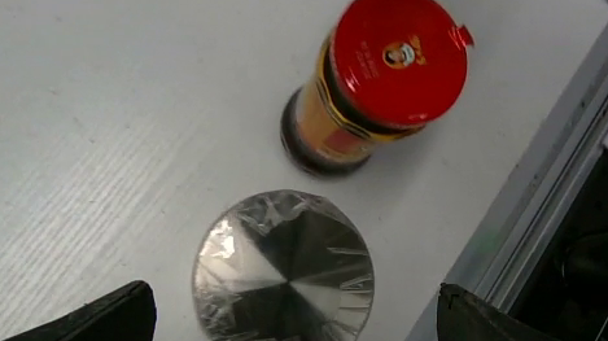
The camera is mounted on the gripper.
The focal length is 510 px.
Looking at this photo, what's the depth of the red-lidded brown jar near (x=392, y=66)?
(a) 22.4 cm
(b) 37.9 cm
(a) 22.4 cm
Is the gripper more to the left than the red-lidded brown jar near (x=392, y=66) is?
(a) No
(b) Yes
(b) Yes
